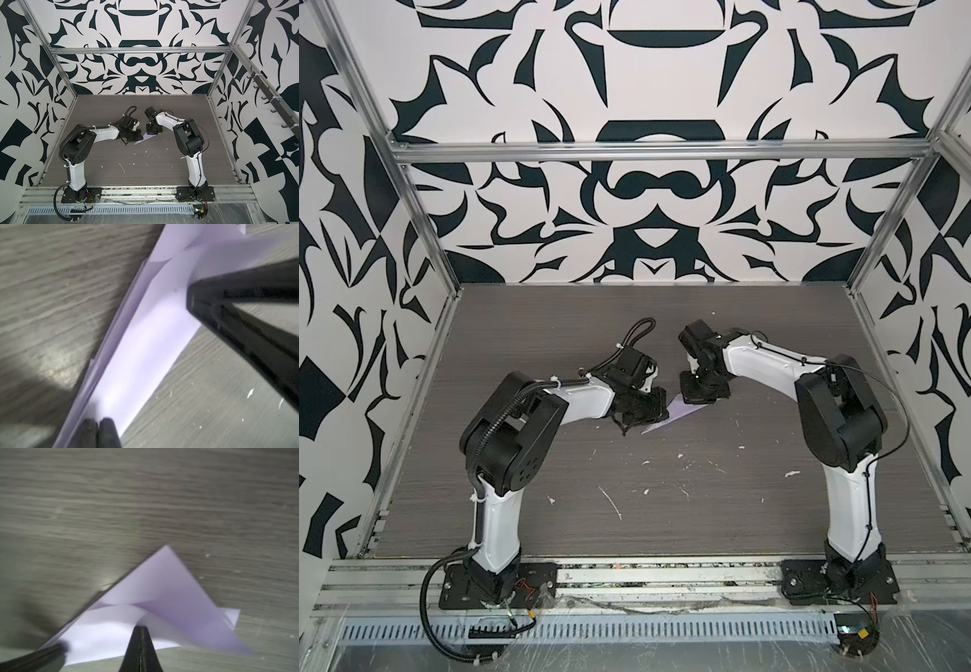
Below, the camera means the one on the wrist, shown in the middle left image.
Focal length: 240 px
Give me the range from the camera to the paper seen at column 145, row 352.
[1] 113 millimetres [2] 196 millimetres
[1] 113 millimetres
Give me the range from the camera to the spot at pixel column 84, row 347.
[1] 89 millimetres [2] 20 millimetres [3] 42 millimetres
[1] 89 millimetres
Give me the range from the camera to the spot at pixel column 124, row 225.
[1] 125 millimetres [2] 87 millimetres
[2] 87 millimetres
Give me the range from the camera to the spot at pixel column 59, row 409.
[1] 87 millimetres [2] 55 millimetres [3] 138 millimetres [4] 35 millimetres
[1] 87 millimetres
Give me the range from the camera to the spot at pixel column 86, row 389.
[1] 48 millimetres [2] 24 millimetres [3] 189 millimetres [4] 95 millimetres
[4] 95 millimetres
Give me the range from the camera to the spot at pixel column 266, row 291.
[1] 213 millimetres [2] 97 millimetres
[2] 97 millimetres
